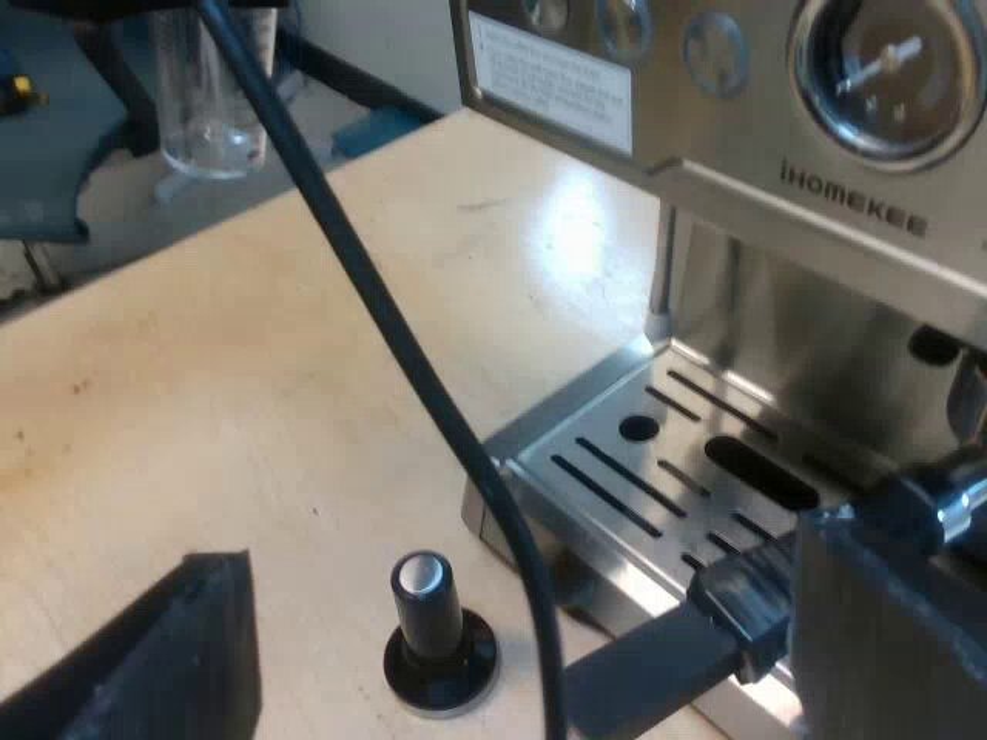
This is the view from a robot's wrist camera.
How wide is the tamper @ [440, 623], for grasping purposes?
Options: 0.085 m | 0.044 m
0.044 m
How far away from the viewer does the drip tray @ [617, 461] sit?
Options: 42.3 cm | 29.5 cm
42.3 cm
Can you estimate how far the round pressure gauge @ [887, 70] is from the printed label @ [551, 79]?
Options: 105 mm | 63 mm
105 mm
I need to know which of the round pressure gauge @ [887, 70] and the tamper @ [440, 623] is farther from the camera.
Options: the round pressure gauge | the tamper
the tamper
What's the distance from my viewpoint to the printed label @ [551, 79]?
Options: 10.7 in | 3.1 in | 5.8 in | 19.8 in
10.7 in
